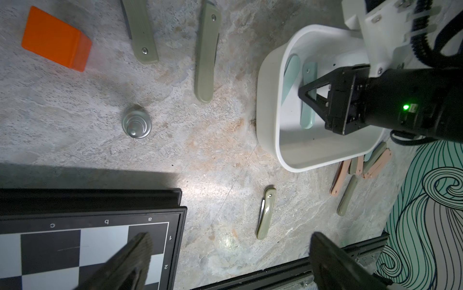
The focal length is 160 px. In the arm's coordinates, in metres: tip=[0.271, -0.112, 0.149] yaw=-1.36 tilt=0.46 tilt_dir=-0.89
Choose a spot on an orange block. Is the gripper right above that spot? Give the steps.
Orange block: pixel (56, 39)
Spot straight below the gripper: (185, 161)
Gap right in the image: about -0.094 m
Gap up in the image: about 0.116 m
Image right, in the arm's axes = (cos(yaw), sin(yaw)) = (cos(-1.36), sin(-1.36)) = (0.209, -0.978)
Image up, in the arm's axes = (-sin(yaw), cos(yaw)) = (0.978, 0.209)
Move = gap right * image right + gap up * image up = -0.094 * (0.209, -0.978) + 0.116 * (0.978, 0.209) = (0.094, 0.116) m
Goal = tip + move = (0.271, -0.112) + (0.094, 0.116) = (0.365, 0.004) m
Distance to move = sqrt(0.094^2 + 0.116^2) = 0.149 m
Lined up (within 0.02 m)? 0.149 >= 0.02, so no
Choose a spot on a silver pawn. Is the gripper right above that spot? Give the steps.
Silver pawn: pixel (136, 121)
Spot straight below the gripper: (185, 161)
Gap right in the image: about -0.049 m
Gap up in the image: about 0.054 m
Image right, in the arm's axes = (cos(yaw), sin(yaw)) = (cos(-1.36), sin(-1.36)) = (0.209, -0.978)
Image up, in the arm's axes = (-sin(yaw), cos(yaw)) = (0.978, 0.209)
Move = gap right * image right + gap up * image up = -0.049 * (0.209, -0.978) + 0.054 * (0.978, 0.209) = (0.043, 0.059) m
Goal = tip + move = (0.271, -0.112) + (0.043, 0.059) = (0.314, -0.053) m
Distance to move = sqrt(0.043^2 + 0.059^2) = 0.073 m
Lined up (within 0.02 m)? 0.073 >= 0.02, so no
